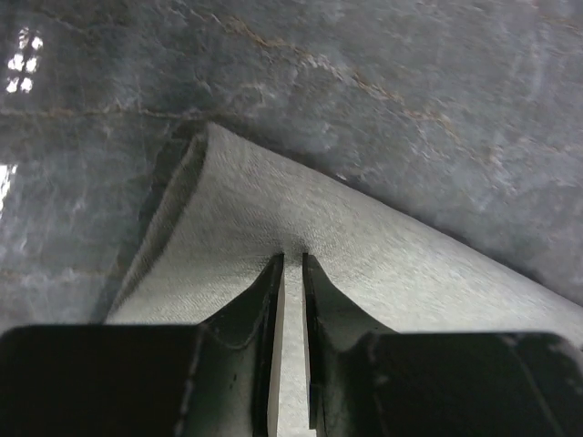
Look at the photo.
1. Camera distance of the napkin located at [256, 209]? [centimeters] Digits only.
14.2
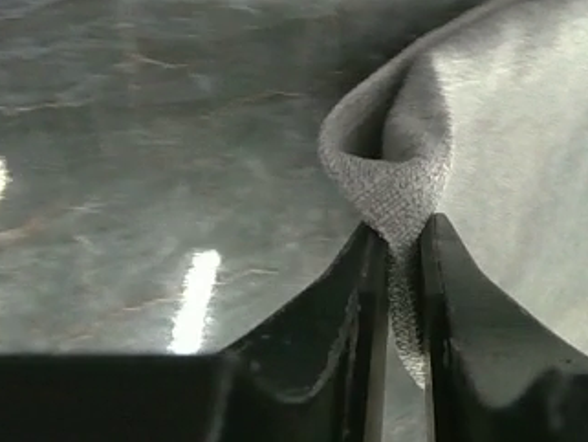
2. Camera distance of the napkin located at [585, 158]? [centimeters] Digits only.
24.1
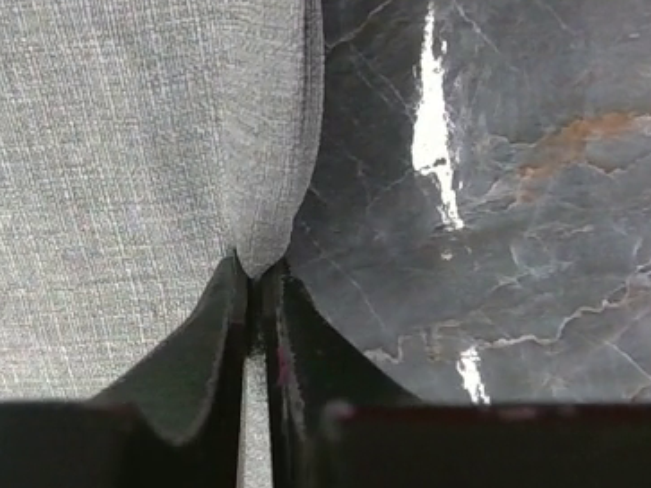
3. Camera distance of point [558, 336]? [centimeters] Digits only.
16.2
